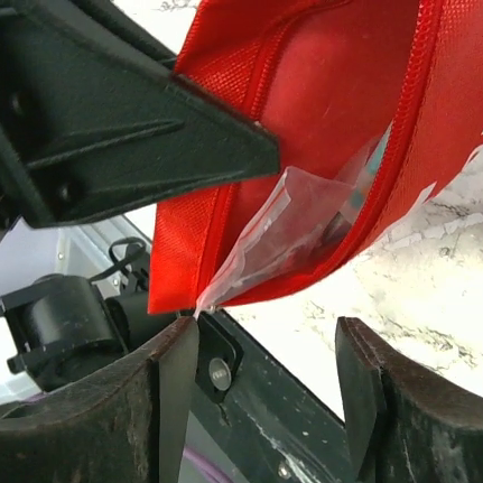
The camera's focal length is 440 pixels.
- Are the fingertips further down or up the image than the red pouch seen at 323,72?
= down
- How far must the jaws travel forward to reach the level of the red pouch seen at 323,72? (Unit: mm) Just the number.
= 61
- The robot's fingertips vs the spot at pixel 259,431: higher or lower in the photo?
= higher
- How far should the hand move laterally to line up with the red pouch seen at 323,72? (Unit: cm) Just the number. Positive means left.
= -2
